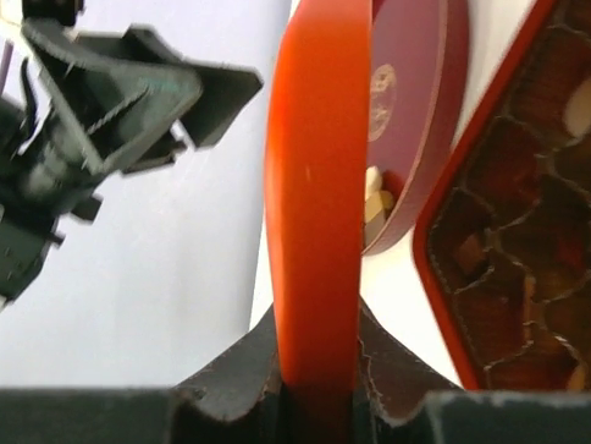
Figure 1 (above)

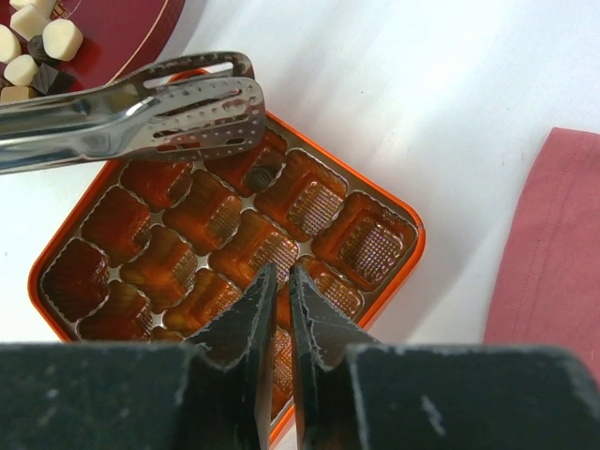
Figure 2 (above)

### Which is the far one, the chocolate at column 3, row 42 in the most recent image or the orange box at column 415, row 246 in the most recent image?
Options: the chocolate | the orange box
the chocolate

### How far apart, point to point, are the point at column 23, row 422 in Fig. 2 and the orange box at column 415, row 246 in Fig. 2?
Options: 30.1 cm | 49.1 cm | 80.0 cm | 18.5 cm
18.5 cm

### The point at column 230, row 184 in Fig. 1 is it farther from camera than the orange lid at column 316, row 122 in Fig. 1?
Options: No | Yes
Yes

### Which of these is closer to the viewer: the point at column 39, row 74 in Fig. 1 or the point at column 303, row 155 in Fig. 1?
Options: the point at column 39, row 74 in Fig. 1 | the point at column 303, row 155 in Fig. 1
the point at column 303, row 155 in Fig. 1

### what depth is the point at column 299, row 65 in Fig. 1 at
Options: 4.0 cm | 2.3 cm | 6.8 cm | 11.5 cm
6.8 cm

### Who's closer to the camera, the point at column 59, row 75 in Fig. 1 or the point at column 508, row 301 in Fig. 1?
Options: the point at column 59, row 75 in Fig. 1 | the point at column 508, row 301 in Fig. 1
the point at column 508, row 301 in Fig. 1

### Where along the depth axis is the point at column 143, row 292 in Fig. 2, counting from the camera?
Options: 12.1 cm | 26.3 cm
26.3 cm

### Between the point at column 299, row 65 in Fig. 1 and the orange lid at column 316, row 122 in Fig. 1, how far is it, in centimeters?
0.8 cm.

